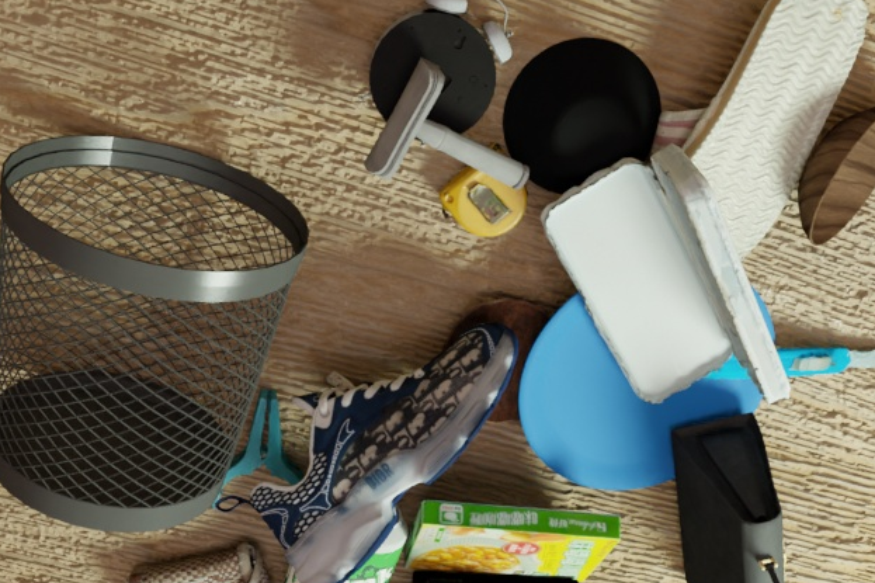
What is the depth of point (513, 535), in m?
1.107
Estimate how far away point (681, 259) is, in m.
0.917
